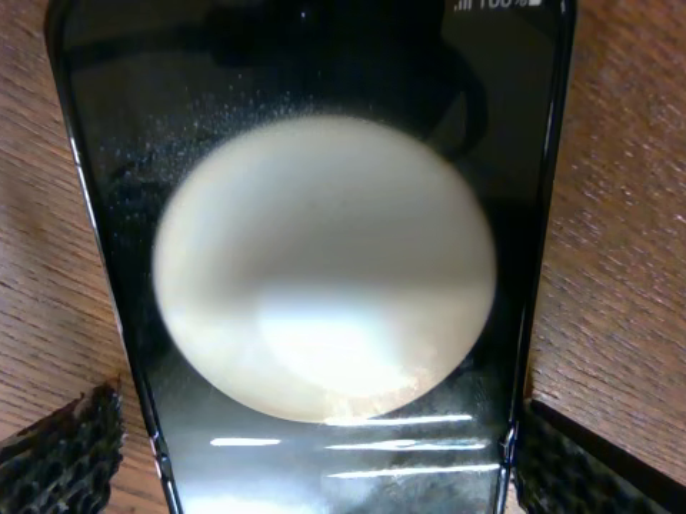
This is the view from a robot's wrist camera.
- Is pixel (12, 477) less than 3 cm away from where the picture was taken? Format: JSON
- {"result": false}
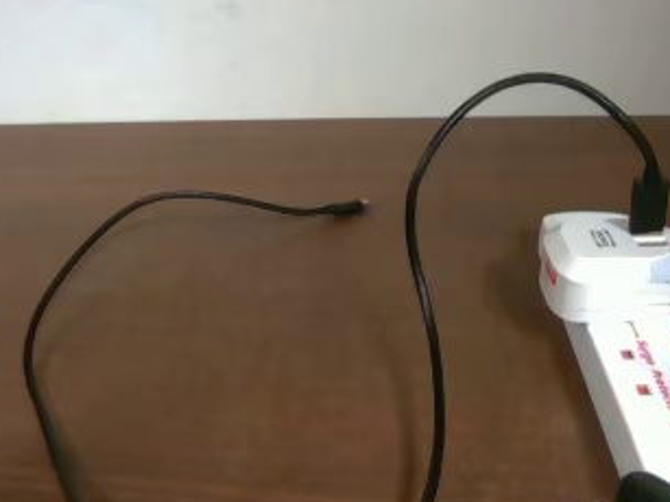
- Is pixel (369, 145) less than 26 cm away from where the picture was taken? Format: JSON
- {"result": false}
